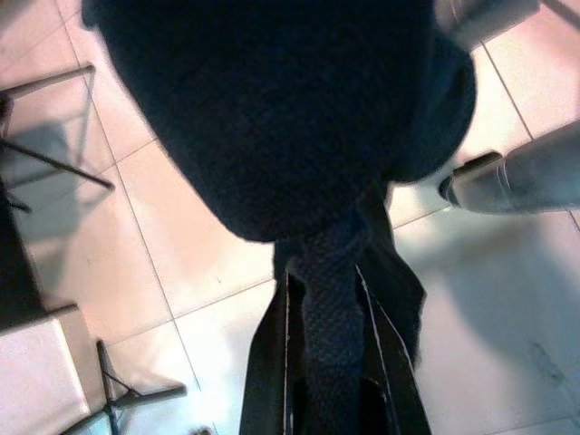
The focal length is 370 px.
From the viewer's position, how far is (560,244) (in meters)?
0.757

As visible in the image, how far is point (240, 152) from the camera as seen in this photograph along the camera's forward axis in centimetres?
6.1

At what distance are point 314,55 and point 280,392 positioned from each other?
0.057 meters

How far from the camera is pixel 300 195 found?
0.062 metres

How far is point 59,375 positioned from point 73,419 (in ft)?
0.408

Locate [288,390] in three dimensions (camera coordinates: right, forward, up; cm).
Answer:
(0.0, 6.5, -3.1)

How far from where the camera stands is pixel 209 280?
3.196ft

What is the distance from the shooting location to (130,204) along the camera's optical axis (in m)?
1.022

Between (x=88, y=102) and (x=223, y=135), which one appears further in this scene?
(x=88, y=102)

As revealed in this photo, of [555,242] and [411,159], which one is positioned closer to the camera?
[411,159]

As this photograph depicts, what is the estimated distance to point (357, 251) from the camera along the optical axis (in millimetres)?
67

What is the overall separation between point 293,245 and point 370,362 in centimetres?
2.7

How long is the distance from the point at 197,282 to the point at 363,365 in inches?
37.90

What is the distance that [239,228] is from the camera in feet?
0.220

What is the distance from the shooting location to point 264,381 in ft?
0.227

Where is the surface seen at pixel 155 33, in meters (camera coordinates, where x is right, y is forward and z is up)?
(-0.023, 0.063, 0.032)

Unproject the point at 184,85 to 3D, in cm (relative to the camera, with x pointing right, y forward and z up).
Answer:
(-1.8, 6.3, 2.3)

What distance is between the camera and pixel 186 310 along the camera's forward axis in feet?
3.266

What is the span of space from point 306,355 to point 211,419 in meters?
1.078

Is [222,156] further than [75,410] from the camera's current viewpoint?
No

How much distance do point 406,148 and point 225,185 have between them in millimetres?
34
